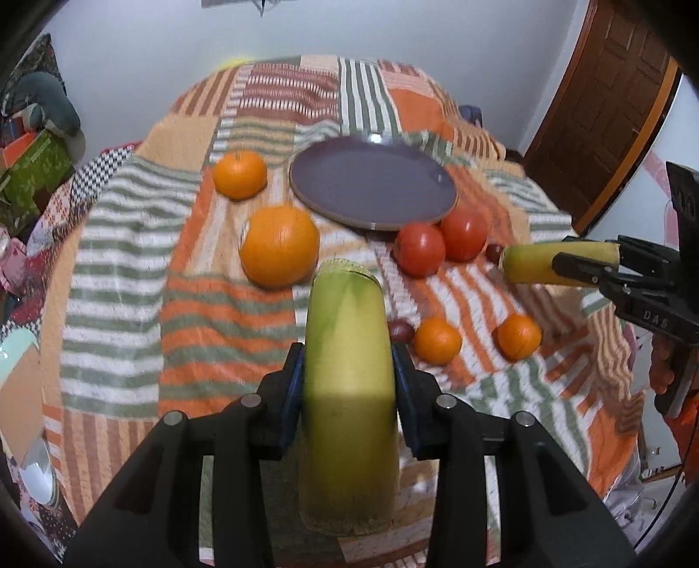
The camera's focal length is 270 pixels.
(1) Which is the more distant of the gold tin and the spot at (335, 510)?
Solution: There isn't a gold tin in this view.
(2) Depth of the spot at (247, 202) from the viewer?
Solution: About 27.7cm from the camera.
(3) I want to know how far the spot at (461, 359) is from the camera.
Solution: Looks like 18.2cm.
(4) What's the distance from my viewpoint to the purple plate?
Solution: 28.8cm or so.
